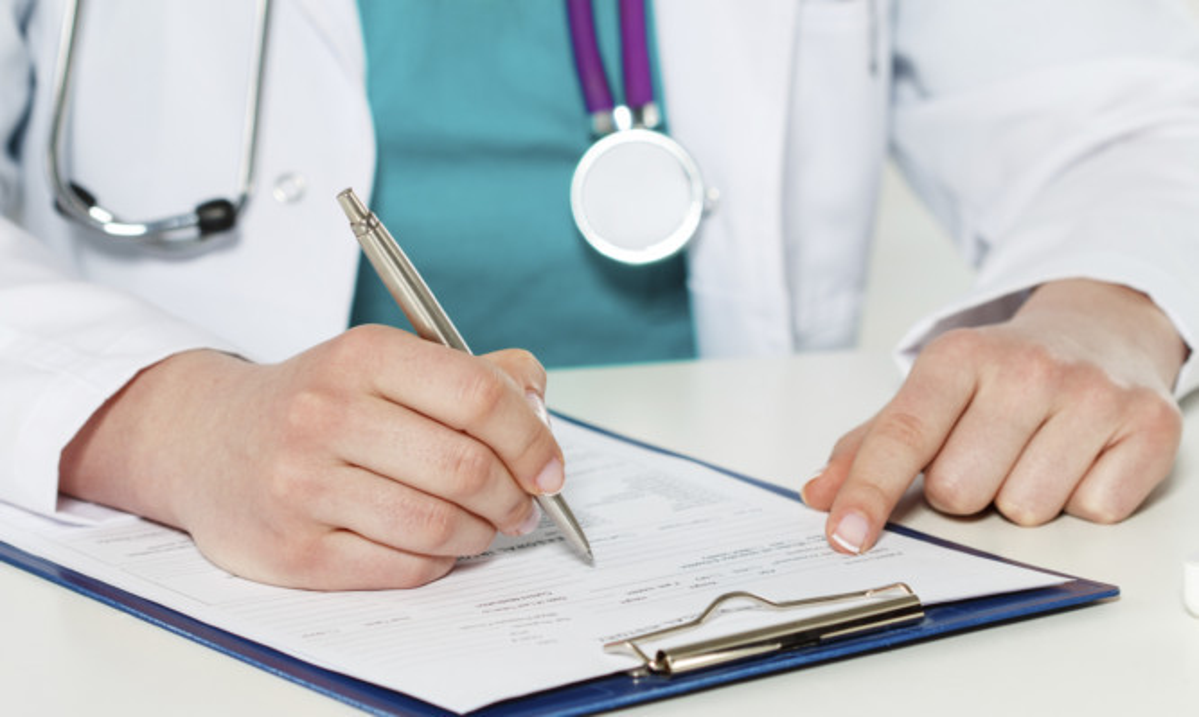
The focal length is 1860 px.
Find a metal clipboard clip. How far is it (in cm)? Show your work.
Position in the image: (773, 637)
Endpoints: (608, 651), (921, 604)
Span in the image = sqrt((921 - 608)^2 + (651 - 604)^2) = 317 px
Real span: about 7.7 cm
Depth = focal length * real span / span in the image = 1860 * 7.7 / 317 = 45.2 cm
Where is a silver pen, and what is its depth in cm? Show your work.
Position in the image: (432, 326)
Endpoints: (342, 193), (594, 559)
Span in the image = sqrt((594 - 342)^2 + (559 - 193)^2) = 444 px
Real span: about 11.8 cm
Depth = focal length * real span / span in the image = 1860 * 11.8 / 444 = 49.4 cm
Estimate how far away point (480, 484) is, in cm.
49.1
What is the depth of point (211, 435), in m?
0.532
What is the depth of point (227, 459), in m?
0.523
